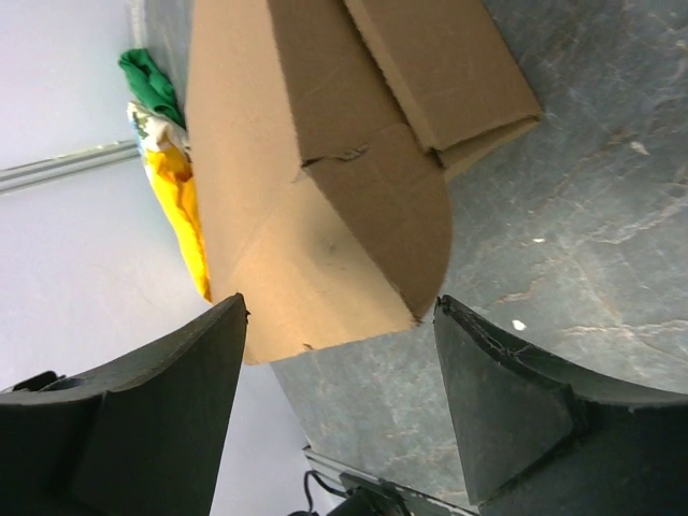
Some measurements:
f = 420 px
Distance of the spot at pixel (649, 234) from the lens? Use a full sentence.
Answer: In camera coordinates, the spot at pixel (649, 234) has a depth of 6.2 in.
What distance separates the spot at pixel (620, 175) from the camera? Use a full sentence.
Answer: As far as I can tell, the spot at pixel (620, 175) is 6.2 in from the camera.
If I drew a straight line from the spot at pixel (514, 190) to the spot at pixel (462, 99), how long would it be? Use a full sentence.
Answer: A string stretched from the spot at pixel (514, 190) to the spot at pixel (462, 99) would measure 2.5 in.
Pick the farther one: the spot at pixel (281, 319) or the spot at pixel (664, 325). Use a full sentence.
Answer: Comparing the spot at pixel (281, 319) with the spot at pixel (664, 325), the object at greater depth is the spot at pixel (281, 319).
